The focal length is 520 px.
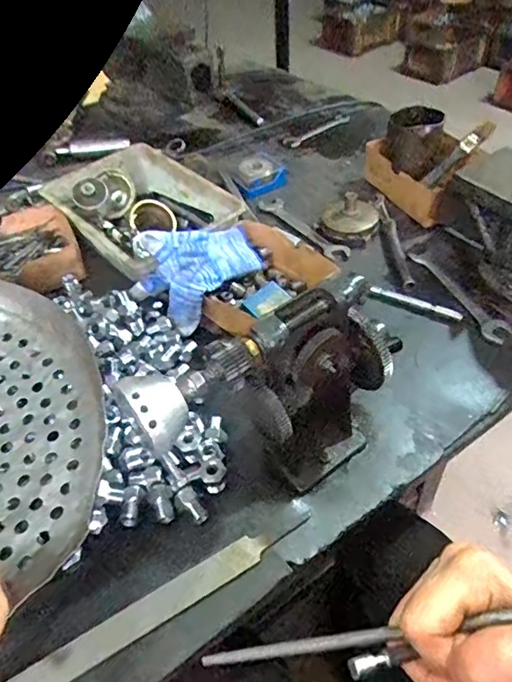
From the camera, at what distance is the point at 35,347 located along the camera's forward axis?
510 millimetres

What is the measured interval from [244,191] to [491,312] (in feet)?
1.306

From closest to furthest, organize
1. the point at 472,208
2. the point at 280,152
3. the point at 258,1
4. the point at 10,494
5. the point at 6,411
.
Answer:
the point at 10,494 → the point at 6,411 → the point at 472,208 → the point at 280,152 → the point at 258,1

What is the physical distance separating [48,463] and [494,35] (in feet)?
8.690

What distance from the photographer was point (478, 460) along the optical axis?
3.534 ft

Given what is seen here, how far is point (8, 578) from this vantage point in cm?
36.9

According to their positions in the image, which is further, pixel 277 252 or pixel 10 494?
pixel 277 252

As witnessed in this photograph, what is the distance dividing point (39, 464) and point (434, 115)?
676 mm

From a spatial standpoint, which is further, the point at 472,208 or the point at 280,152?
the point at 280,152

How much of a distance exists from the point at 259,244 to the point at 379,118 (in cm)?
45.9

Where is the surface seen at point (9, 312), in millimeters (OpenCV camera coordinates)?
(-248, -29, 527)

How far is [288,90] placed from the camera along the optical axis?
108.4 centimetres

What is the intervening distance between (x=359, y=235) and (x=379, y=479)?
33.8cm

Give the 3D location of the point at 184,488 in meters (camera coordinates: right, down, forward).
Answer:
(-0.061, 0.125, 0.445)

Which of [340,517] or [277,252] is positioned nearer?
[340,517]

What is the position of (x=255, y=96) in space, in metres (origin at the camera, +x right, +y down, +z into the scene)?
(-0.001, -0.482, 1.033)

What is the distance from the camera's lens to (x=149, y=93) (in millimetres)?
936

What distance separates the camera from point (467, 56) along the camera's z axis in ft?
8.146

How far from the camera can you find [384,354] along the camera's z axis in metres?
0.412

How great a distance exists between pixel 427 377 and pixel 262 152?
1.608ft

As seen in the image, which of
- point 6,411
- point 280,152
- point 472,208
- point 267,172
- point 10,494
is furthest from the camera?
point 280,152

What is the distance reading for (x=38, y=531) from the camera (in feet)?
1.291

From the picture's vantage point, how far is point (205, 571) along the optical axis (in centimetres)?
42.0
